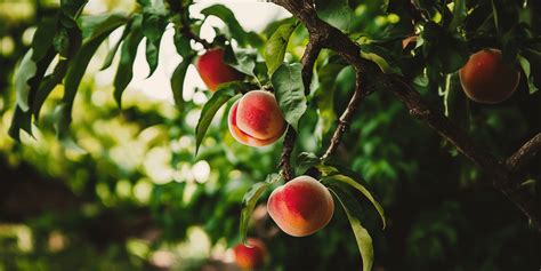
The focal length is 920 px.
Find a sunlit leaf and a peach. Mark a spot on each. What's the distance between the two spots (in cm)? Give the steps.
Sunlit leaf: at (127, 60), depth ≈ 101.0 cm
Peach: at (301, 206), depth ≈ 86.1 cm
Difference in the image plane ≈ 24.0 cm
Depth difference = 101.0 - 86.1 = 14.9 cm
Straight-line distance = √(difference in the image plane² + depth difference²) = √(24.0² + 14.9²) = 28.2 cm
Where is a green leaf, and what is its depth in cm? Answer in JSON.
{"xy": [80, 71], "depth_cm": 103.8}
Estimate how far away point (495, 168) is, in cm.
85.9
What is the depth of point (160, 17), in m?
0.93
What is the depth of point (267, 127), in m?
0.88
